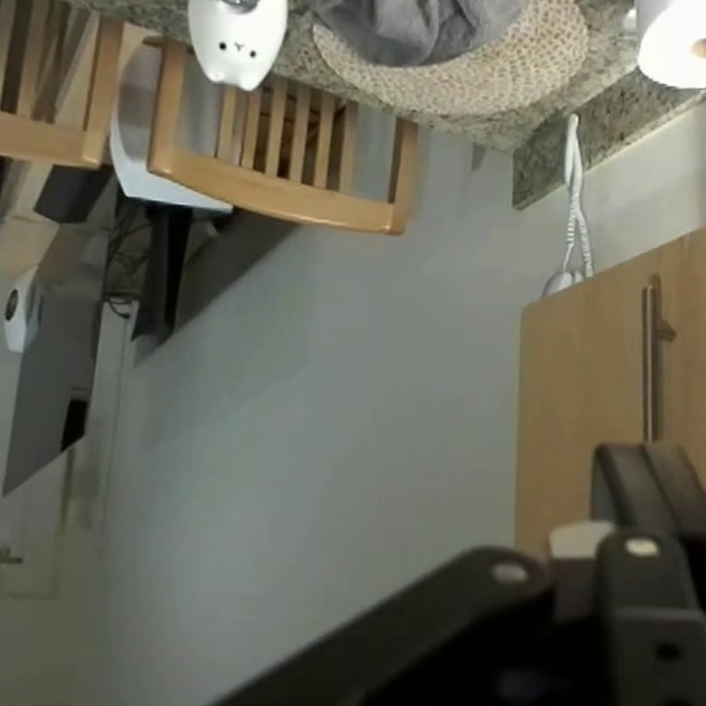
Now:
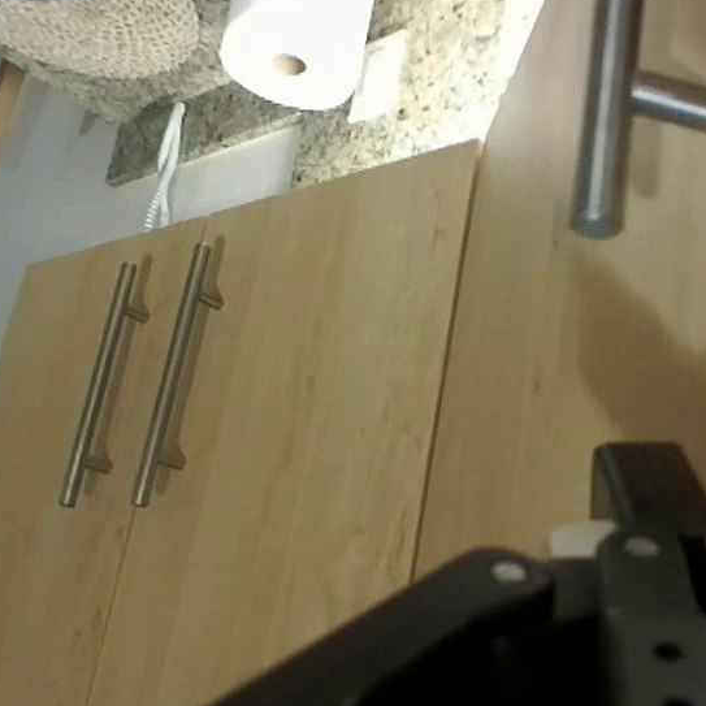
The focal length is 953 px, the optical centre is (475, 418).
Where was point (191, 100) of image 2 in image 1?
[582, 109]
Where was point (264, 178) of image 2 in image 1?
[679, 165]
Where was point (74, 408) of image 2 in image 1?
[619, 434]
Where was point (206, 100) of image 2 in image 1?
[596, 105]
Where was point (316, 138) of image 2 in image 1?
out of view
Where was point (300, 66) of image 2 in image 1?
out of view
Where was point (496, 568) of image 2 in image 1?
on the gripper
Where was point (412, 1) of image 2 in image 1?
out of view
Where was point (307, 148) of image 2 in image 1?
out of view
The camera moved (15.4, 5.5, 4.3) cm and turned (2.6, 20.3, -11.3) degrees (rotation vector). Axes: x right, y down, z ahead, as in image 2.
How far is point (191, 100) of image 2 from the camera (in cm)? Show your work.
Same point in image 1: (582, 109)
Lens distortion: small
Corrected for the turn = (582, 109) rotated by (-2.6, -20.3, 11.3) degrees = (298, 146)
Disparity in x = 298 - 191 = 107 px
Pixels from centre = 298 - 475 = -177 px
Depth = (focal length × move right - pixels from centre × move ahead) / disparity = (953 × 15.4 - (-177) × 4.3) / 107 = (14676.2 - (-761.1)) / 107 = 15437.3 / 107 = 144.3 cm
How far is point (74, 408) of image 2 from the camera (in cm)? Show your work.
Same point in image 1: (619, 434)
Lens distortion: small
Corrected for the turn = (619, 434) rotated by (-2.6, -20.3, 11.3) degrees = (269, 472)
Disparity in x = 269 - 74 = 195 px
Pixels from centre = 269 - 475 = -206 px
Depth = (focal length × move right - pixels from centre × move ahead) / disparity = (953 × 15.4 - (-206) × 4.3) / 195 = (14676.2 - (-885.8)) / 195 = 15562 / 195 = 79.8 cm
